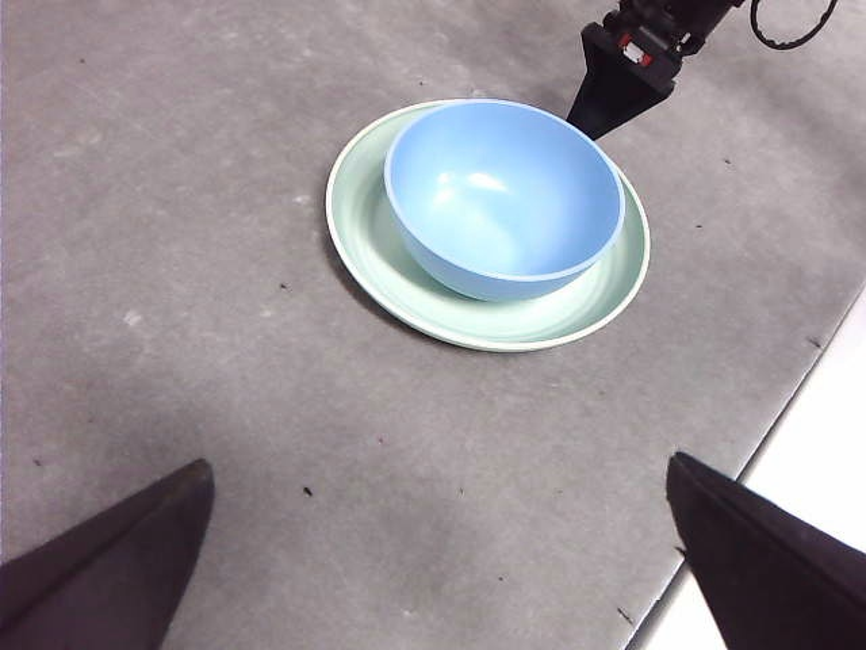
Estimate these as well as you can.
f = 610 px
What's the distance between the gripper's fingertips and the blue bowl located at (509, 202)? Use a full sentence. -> Measured at the fingertips, my distance to the blue bowl is 30.2 centimetres.
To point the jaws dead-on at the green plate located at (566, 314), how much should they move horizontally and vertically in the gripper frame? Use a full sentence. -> It's 7.3 centimetres to the right and 5.2 centimetres down in the gripper's frame.
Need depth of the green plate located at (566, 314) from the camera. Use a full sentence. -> Measured from the camera, the green plate is 36.9 centimetres away.
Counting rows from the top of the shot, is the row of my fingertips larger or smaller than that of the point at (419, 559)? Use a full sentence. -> The row number is smaller for the fingertips.
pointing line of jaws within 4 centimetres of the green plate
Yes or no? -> No
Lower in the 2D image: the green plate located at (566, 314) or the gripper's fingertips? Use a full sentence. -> In the 2D image, the gripper's fingertips appear lower than the green plate located at (566, 314).
